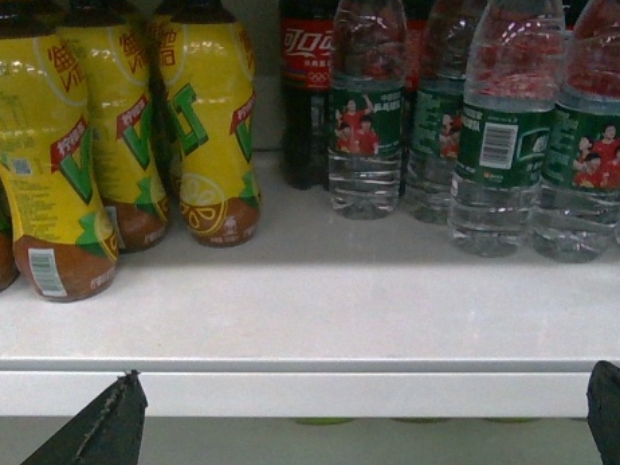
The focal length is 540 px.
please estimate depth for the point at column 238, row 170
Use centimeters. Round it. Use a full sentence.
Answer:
The z-distance from the camera to the point at column 238, row 170 is 42 centimeters.
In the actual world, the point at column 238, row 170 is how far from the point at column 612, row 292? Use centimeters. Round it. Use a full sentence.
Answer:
Measured in 3D, the distance from the point at column 238, row 170 to the point at column 612, row 292 is 29 centimeters.
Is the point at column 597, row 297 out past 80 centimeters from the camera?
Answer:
No.
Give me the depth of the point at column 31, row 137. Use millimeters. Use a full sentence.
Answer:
The depth of the point at column 31, row 137 is 315 millimeters.
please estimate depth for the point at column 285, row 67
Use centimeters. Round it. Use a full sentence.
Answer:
Along the camera's viewing axis, the point at column 285, row 67 is 50 centimeters out.
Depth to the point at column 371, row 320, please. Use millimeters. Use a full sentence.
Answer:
From the viewpoint of this photo, the point at column 371, row 320 is 352 millimeters away.
